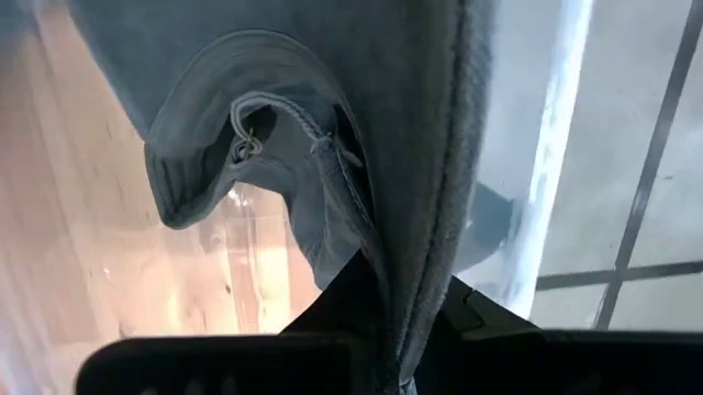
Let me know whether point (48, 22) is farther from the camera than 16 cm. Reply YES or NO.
YES

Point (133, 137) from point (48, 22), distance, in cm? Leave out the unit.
7

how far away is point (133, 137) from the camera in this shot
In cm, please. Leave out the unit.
23

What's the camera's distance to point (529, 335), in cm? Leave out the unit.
4

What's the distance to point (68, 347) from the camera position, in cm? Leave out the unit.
27

